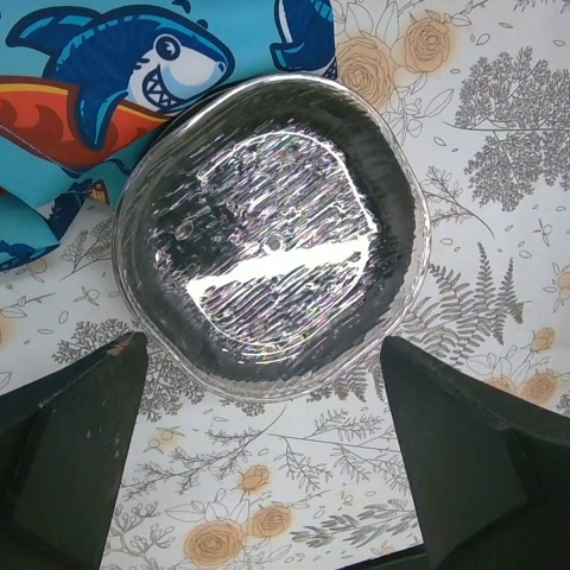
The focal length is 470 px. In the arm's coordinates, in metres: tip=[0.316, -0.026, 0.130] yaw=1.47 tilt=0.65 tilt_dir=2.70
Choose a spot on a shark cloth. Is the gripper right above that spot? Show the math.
Shark cloth: at (16, 131)
Where the gripper would land: (223, 282)
Gap right in the image: about -0.076 m
Gap up in the image: about 0.068 m
Image right, in the arm's axes = (cos(yaw), sin(yaw)) = (cos(1.47), sin(1.47)) = (0.101, 0.995)
Image up, in the arm's axes = (-sin(yaw), cos(yaw)) = (-0.995, 0.101)
Move = gap right * image right + gap up * image up = -0.076 * (0.101, 0.995) + 0.068 * (-0.995, 0.101) = (-0.075, -0.069) m
Target = tip + move = (0.316, -0.026) + (-0.075, -0.069) = (0.241, -0.095) m
Distance to move = sqrt((-0.075)^2 + (-0.069)^2) = 0.102 m
Lined up (within 0.02 m)? 0.102 >= 0.02, so no
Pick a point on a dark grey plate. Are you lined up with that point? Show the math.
Dark grey plate: at (271, 232)
Where the gripper would land: (223, 282)
Gap right in the image: about 0.025 m
Gap up in the image: about 0.024 m
Image right, in the arm's axes = (cos(yaw), sin(yaw)) = (cos(1.47), sin(1.47)) = (0.101, 0.995)
Image up, in the arm's axes = (-sin(yaw), cos(yaw)) = (-0.995, 0.101)
Move = gap right * image right + gap up * image up = 0.025 * (0.101, 0.995) + 0.024 * (-0.995, 0.101) = (-0.021, 0.027) m
Target = tip + move = (0.316, -0.026) + (-0.021, 0.027) = (0.295, 0.001) m
Distance to move = sqrt((-0.021)^2 + 0.027^2) = 0.034 m
Lined up (within 0.02 m)? 0.034 >= 0.02, so no
